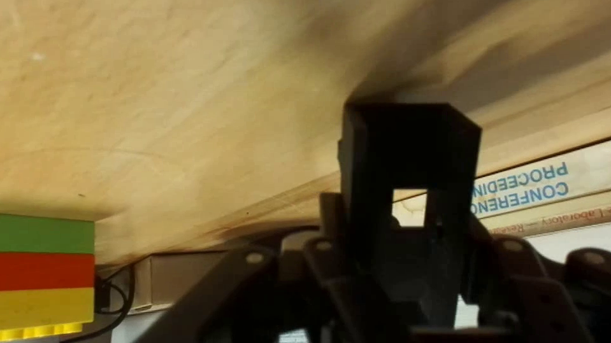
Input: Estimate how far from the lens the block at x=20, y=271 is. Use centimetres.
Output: That's 24.6cm.
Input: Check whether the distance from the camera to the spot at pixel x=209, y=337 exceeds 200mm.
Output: no
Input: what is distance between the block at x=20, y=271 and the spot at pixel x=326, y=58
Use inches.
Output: That's roughly 8.4in.
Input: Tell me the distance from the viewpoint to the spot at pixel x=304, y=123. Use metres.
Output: I'd estimate 0.169m.
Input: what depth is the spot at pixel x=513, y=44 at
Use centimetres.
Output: About 13.0cm from the camera.
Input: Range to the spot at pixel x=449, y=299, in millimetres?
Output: Around 141mm.
